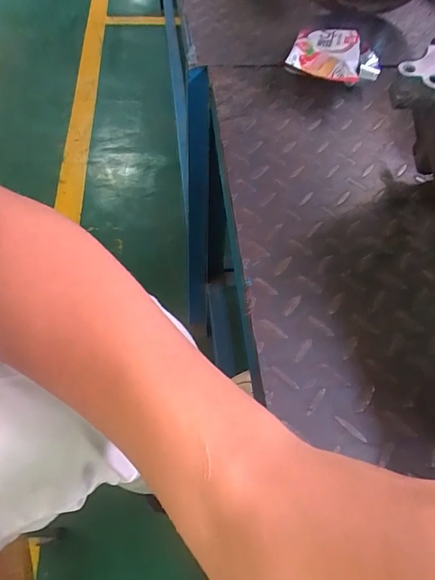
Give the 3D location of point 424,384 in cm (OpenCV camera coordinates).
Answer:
(15.4, 7.1, 29.6)

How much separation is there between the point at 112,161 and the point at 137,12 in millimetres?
1069

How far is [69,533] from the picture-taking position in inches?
31.52

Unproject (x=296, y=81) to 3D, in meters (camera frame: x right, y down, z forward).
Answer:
(0.096, -0.255, 0.483)

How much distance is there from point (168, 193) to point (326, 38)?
0.85m

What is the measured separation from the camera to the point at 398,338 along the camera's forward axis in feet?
1.03

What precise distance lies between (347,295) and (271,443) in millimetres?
200

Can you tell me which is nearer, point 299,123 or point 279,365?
point 279,365

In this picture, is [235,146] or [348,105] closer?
[235,146]

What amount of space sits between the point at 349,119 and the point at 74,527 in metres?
0.88

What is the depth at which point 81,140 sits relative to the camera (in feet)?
4.90

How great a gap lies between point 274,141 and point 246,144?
0.03 meters

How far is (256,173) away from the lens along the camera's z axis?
0.41m

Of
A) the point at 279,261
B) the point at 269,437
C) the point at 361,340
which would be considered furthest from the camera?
the point at 279,261

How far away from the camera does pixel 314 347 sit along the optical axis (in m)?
0.30

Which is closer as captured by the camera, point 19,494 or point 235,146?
point 19,494

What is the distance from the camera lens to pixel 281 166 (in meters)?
0.41

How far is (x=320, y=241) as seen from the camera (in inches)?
14.37

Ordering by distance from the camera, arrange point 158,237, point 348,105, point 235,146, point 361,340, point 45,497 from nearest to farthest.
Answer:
point 45,497
point 361,340
point 235,146
point 348,105
point 158,237

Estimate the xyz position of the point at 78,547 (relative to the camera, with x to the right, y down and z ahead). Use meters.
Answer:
(-0.278, 0.514, 0.793)

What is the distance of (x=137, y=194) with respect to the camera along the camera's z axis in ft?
4.38

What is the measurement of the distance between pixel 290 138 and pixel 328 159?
0.164 ft

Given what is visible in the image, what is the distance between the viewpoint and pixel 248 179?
40.1 centimetres
